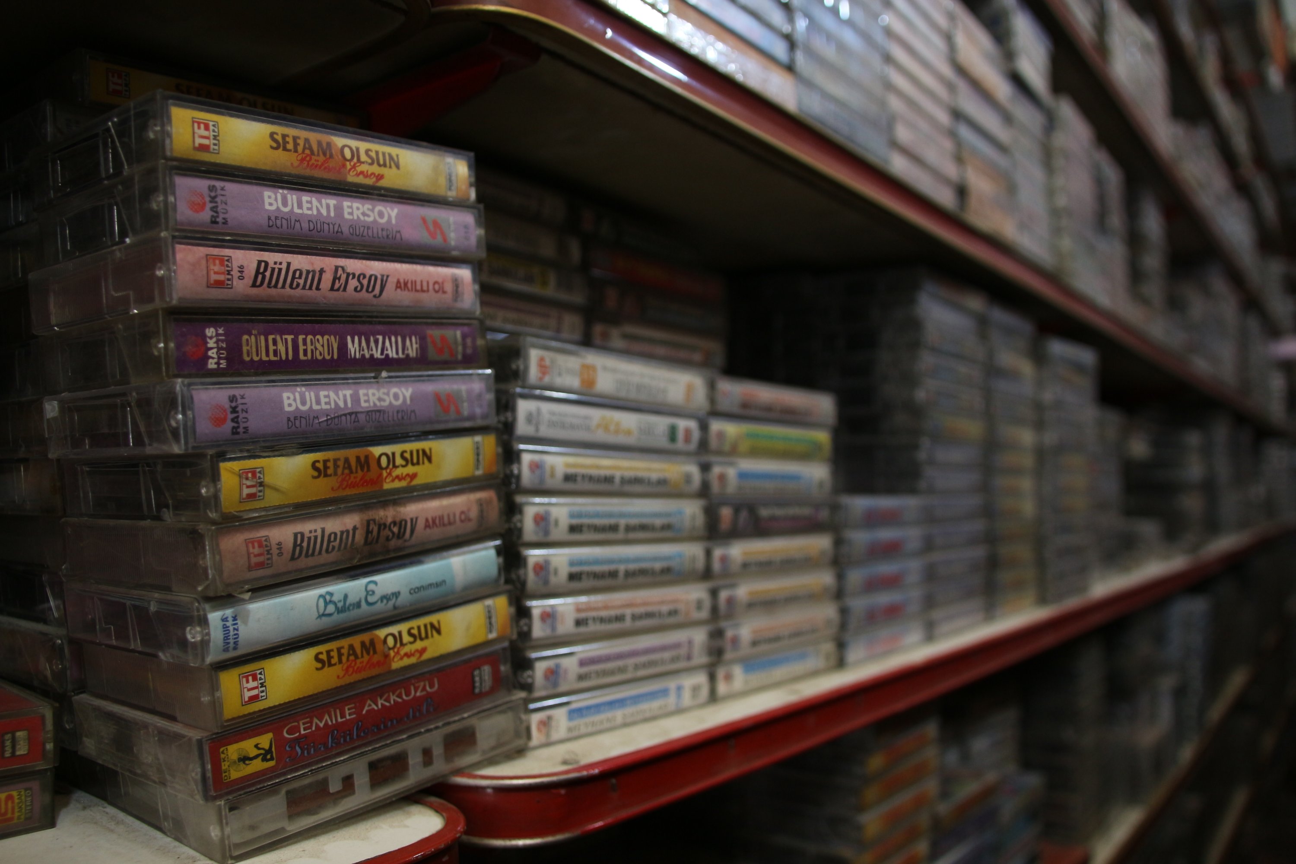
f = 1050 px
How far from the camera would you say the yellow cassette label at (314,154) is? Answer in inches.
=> Somewhere near 11.1 inches.
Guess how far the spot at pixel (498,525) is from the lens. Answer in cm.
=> It's 32.5 centimetres away.
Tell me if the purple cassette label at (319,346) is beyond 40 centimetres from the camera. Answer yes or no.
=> no
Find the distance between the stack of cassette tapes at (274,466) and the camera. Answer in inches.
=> The depth is 10.5 inches.
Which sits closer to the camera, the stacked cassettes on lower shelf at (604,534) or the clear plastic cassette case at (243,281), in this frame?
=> The closer one is the clear plastic cassette case.
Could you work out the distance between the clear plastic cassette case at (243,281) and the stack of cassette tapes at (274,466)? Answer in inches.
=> Estimated: 1.9 inches.
